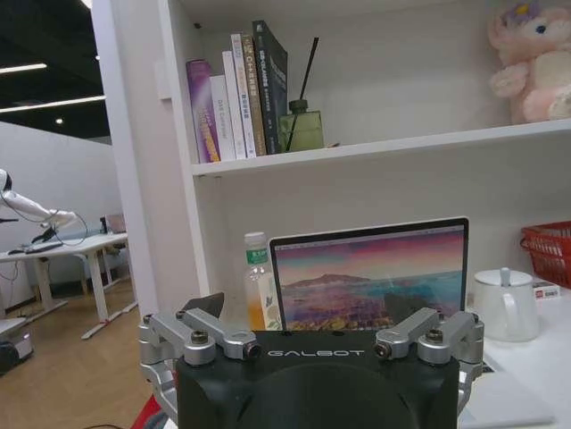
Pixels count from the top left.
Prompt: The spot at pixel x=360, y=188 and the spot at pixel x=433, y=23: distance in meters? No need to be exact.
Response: 0.4 metres

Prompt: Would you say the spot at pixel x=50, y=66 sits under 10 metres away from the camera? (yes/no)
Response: yes

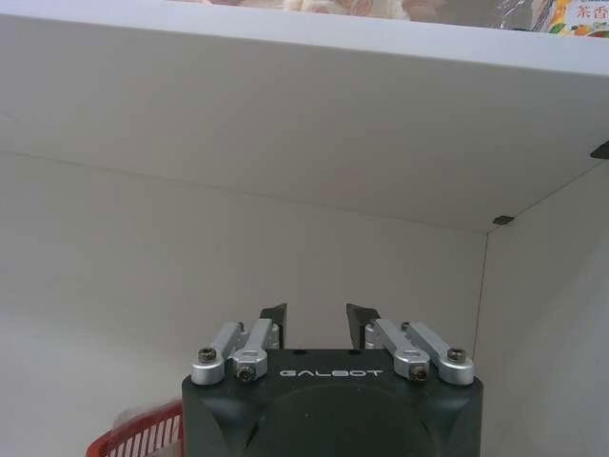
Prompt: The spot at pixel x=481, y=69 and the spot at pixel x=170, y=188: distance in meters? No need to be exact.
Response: 0.3 metres

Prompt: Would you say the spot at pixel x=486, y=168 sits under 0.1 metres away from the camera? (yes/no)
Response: no

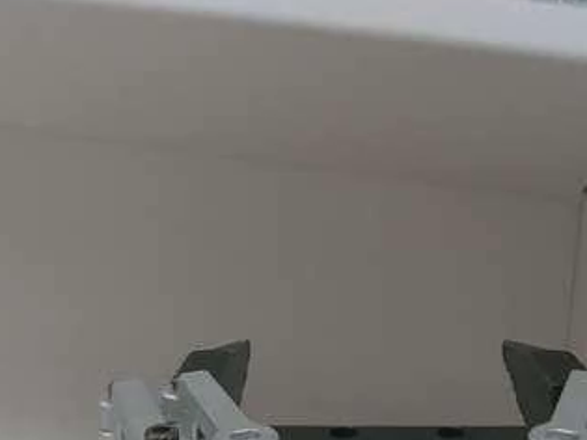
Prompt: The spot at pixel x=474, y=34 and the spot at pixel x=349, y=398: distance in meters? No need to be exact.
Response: 0.3 metres

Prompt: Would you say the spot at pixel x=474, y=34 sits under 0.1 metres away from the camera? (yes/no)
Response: no

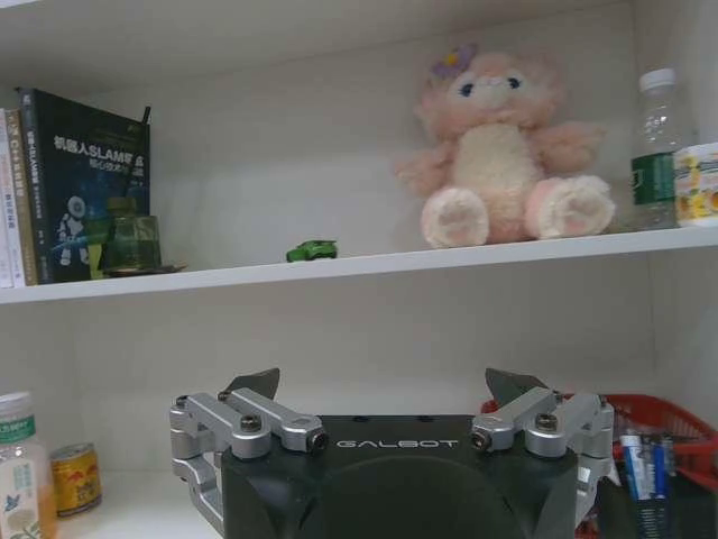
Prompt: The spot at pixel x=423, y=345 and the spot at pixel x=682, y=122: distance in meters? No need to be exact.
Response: 0.4 metres

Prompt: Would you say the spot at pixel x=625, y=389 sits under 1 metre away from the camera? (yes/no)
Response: yes

